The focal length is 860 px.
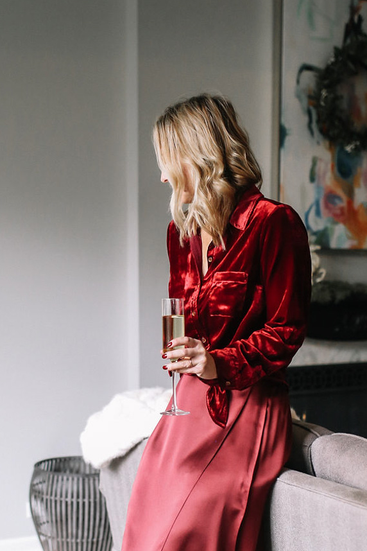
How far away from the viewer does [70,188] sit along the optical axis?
388 cm

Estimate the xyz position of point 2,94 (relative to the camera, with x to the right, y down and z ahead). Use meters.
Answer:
(-0.78, -0.77, 3.74)

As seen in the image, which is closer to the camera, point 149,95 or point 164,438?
point 164,438

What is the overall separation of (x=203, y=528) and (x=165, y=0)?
274 cm

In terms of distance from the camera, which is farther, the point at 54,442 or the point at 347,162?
the point at 347,162

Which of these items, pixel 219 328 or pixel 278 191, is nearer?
pixel 219 328

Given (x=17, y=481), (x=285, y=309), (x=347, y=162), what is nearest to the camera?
(x=285, y=309)

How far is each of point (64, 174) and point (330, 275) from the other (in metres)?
1.50

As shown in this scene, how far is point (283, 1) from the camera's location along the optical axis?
4310 millimetres

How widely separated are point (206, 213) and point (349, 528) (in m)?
0.80

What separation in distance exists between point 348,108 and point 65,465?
2294mm

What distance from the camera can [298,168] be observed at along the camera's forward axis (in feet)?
14.3

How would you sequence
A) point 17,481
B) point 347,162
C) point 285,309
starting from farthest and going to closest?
point 347,162 → point 17,481 → point 285,309

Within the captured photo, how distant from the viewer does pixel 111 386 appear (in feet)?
13.0

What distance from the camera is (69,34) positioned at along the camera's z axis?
12.8ft

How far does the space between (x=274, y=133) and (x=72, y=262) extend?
1.21 metres

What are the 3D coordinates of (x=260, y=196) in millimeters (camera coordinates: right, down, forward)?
(189, -192, 2157)

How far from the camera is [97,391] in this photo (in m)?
3.91

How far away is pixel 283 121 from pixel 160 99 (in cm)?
67

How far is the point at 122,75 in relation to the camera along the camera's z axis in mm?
4021

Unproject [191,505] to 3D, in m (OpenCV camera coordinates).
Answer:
(0.02, 0.54, 1.98)

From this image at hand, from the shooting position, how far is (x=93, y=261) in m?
3.92

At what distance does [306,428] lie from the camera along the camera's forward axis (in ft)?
7.56
